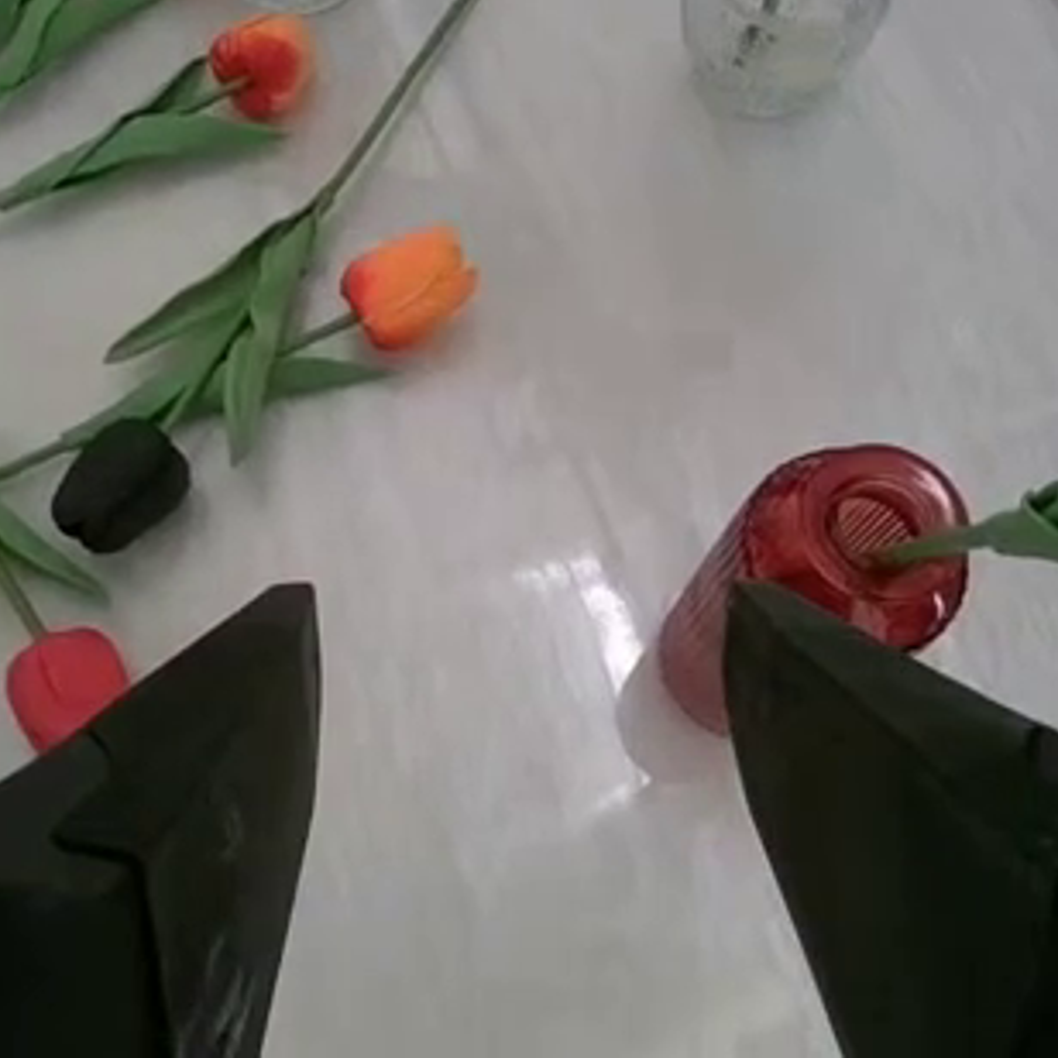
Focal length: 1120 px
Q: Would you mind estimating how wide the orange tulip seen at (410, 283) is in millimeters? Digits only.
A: 42
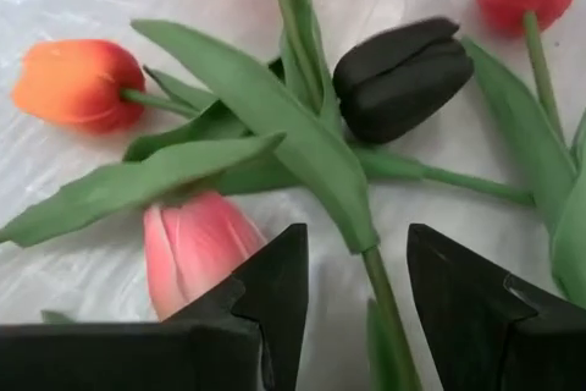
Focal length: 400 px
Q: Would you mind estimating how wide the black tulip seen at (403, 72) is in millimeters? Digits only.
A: 42
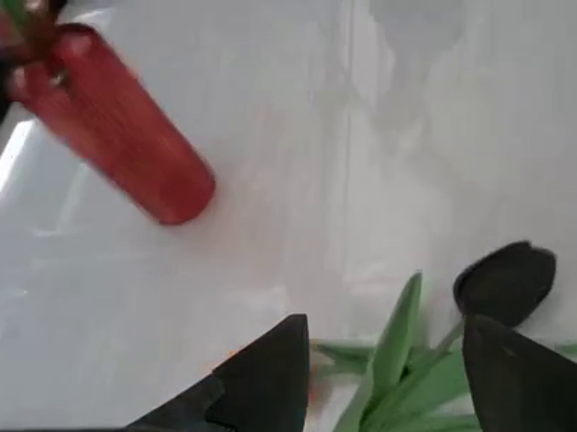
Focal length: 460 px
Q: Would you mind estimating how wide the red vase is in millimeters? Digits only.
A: 47
